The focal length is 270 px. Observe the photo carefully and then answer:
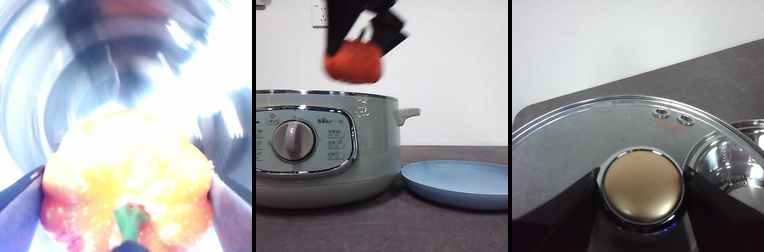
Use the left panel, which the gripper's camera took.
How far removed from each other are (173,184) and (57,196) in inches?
1.90

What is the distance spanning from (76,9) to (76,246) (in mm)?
194

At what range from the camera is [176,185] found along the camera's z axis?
0.11m

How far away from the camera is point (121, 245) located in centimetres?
8.1

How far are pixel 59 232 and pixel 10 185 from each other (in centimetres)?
2.7

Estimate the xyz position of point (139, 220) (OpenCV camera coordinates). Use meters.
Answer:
(0.005, 0.036, 0.101)

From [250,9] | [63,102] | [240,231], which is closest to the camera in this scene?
[240,231]

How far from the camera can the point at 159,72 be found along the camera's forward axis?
0.913 feet

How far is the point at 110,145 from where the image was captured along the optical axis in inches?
4.39

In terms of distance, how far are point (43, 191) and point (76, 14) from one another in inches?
6.63

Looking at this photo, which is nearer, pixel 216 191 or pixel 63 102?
pixel 216 191

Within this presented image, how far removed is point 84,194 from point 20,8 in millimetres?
176

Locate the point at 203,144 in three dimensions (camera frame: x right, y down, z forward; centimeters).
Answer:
(7.4, 1.8, 25.5)

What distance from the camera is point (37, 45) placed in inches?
9.35

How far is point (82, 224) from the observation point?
0.355 ft

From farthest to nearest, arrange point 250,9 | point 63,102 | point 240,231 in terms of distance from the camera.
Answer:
point 63,102
point 250,9
point 240,231

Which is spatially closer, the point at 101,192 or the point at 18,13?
the point at 101,192

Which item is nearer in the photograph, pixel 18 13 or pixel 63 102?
pixel 18 13

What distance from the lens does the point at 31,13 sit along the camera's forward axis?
22.0 cm

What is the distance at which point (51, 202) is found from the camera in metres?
0.11

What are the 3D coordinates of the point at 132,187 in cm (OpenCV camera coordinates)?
(0.3, 2.5, 11.0)

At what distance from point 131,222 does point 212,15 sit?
19.0cm

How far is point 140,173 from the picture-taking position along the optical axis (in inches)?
4.32
